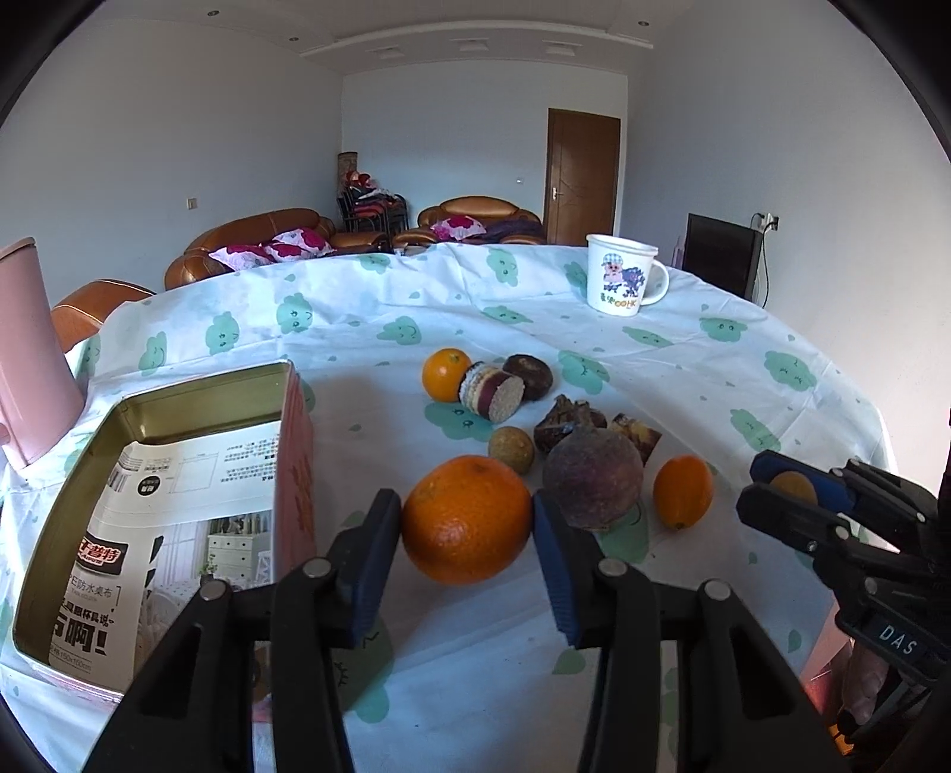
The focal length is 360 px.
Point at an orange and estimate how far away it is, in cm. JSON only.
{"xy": [467, 516], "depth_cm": 10.3}
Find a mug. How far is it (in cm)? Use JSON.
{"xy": [629, 277], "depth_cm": 41.0}
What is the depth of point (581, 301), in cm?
48.6
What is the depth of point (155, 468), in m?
0.179
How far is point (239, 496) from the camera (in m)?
0.172
